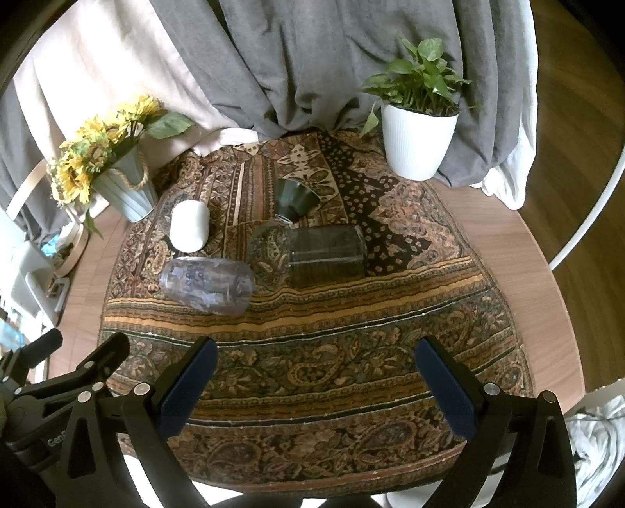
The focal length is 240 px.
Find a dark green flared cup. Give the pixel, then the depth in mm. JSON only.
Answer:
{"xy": [296, 200], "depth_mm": 348}

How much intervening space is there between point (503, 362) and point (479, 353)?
4.3 cm

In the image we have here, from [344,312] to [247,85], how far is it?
17.53 inches

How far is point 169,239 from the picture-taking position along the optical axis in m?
0.40

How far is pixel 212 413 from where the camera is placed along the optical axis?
9.01 inches

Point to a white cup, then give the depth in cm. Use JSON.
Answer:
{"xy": [190, 225], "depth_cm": 33.6}

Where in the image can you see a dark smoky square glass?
[326, 254]

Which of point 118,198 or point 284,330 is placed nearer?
point 284,330

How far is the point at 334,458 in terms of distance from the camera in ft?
0.64

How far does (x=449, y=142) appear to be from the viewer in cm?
34.6

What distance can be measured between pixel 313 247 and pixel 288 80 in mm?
366

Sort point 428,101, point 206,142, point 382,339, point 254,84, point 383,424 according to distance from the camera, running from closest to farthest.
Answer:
1. point 383,424
2. point 382,339
3. point 428,101
4. point 254,84
5. point 206,142

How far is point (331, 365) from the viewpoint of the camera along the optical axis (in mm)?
256

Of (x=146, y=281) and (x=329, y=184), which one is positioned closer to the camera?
(x=146, y=281)

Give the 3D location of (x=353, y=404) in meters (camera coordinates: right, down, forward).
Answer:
(0.042, 0.148, 0.228)

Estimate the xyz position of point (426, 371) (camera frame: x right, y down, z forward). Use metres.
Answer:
(0.049, 0.046, 0.091)

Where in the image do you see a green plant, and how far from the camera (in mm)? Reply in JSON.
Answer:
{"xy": [427, 83], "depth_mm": 247}

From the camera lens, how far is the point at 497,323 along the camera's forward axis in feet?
0.82

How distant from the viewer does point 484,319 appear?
260 mm

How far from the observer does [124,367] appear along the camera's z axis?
26.0 cm

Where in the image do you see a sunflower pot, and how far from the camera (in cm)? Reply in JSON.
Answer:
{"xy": [125, 186], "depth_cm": 36.0}

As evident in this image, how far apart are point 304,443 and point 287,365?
0.09m
